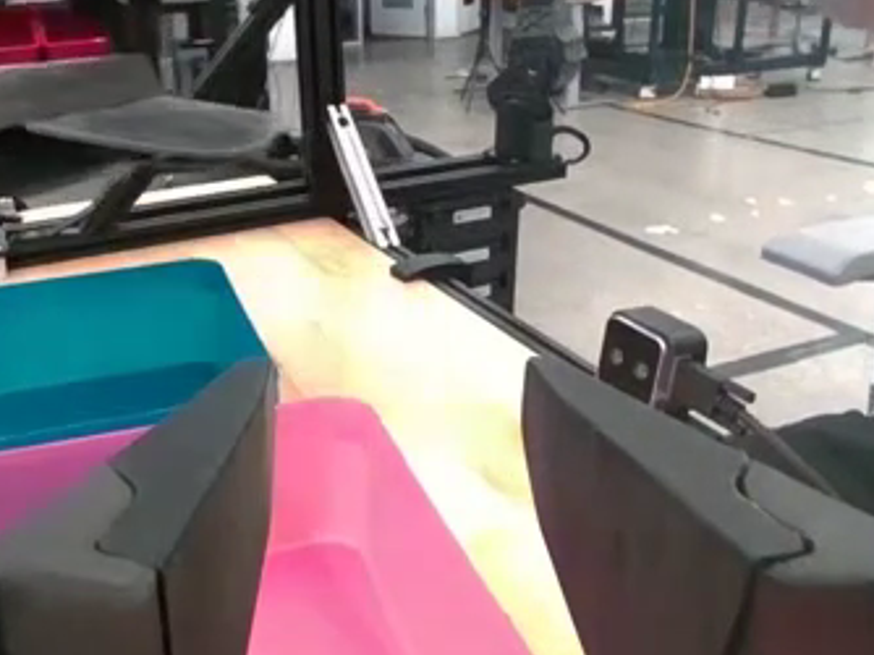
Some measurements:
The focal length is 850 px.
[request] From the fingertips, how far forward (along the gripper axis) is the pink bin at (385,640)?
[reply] 157 mm
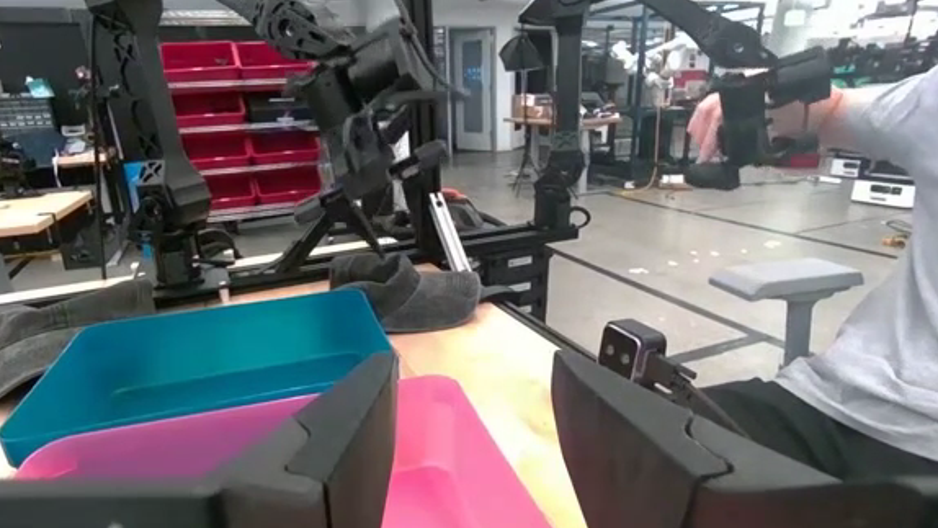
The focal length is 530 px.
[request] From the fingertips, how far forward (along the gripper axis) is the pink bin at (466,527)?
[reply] 157 mm
